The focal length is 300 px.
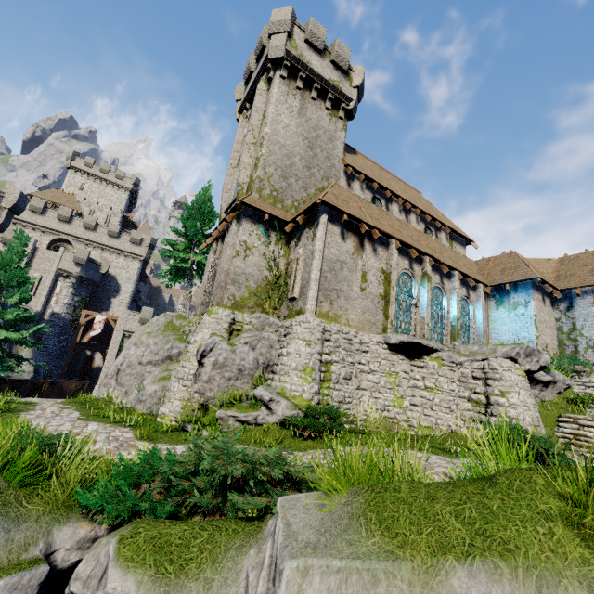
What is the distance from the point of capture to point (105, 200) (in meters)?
55.4

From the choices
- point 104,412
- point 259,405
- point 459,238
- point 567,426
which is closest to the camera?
point 259,405

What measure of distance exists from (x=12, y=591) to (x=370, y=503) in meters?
4.28

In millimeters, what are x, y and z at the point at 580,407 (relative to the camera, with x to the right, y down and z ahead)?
(13082, 5117, 13703)

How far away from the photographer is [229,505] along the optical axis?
462 centimetres

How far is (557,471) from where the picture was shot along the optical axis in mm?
3115

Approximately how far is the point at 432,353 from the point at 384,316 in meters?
3.01

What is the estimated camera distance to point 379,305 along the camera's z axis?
16.0 metres

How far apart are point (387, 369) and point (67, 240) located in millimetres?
47202

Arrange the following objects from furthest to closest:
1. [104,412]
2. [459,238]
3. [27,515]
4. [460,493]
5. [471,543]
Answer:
[459,238] → [104,412] → [27,515] → [460,493] → [471,543]

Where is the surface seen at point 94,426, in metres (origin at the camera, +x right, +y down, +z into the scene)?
(-6.33, 4.04, 9.27)

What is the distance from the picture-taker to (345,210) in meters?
15.3

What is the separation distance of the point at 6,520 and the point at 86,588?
144 cm

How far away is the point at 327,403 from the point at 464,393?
5935 millimetres

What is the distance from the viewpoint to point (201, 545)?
3.76 m

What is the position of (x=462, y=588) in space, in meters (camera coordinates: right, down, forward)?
(1.33, 2.34, 2.38)

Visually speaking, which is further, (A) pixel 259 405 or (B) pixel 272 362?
(B) pixel 272 362

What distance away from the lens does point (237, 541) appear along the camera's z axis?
12.4 ft

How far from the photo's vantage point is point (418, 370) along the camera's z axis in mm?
13820

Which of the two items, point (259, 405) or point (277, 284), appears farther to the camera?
point (277, 284)

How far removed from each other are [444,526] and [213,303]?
14.1 m

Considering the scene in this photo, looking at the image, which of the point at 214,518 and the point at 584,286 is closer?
the point at 214,518

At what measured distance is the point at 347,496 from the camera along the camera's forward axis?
3.46 metres
